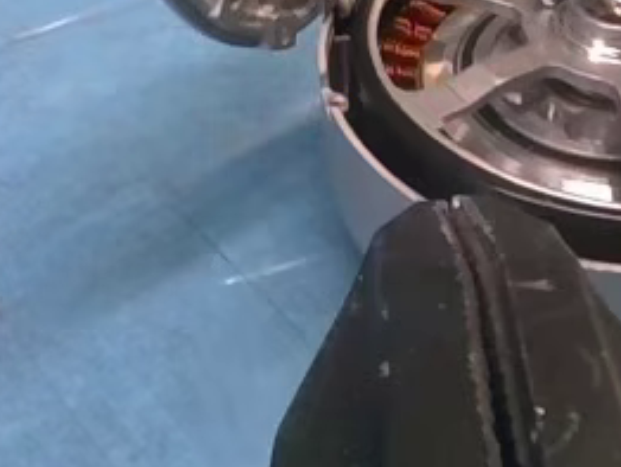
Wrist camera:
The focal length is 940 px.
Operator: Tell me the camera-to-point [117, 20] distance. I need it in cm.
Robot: Approx. 21.3 cm
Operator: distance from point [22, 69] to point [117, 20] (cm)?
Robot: Approx. 2.5 cm
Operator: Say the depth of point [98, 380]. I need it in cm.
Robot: Approx. 14.9 cm
